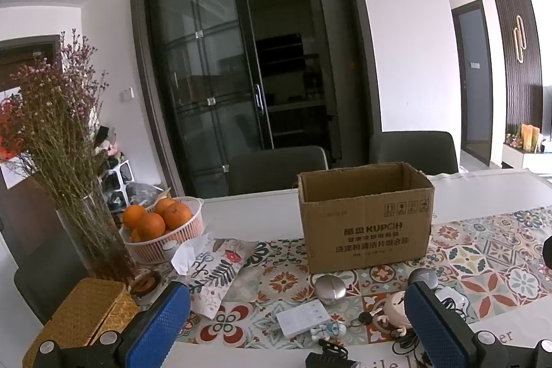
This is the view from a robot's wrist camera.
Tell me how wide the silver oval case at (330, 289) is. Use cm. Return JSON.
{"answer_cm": 5.2}
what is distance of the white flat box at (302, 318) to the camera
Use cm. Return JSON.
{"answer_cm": 37.3}
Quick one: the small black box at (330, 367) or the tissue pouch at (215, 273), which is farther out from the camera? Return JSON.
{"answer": "tissue pouch"}
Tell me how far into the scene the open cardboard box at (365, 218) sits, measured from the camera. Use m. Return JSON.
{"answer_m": 0.413}
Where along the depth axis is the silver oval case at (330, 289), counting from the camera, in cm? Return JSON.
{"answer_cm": 40.4}
